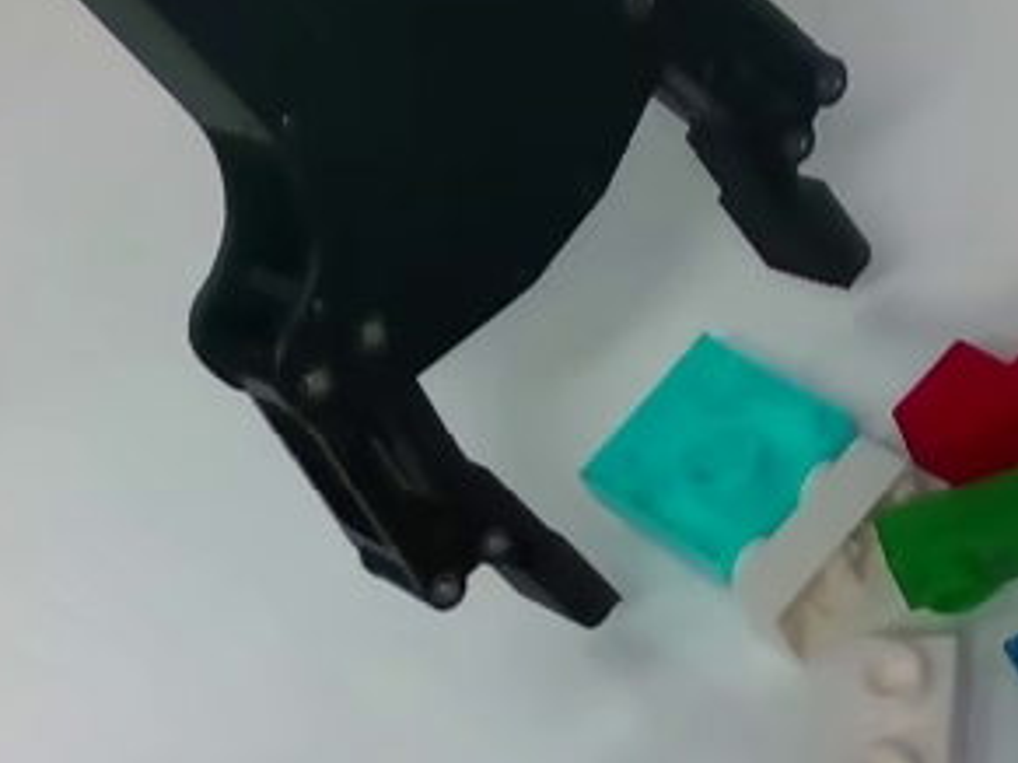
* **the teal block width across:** 3.4 centimeters
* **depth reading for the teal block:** 33.3 centimeters
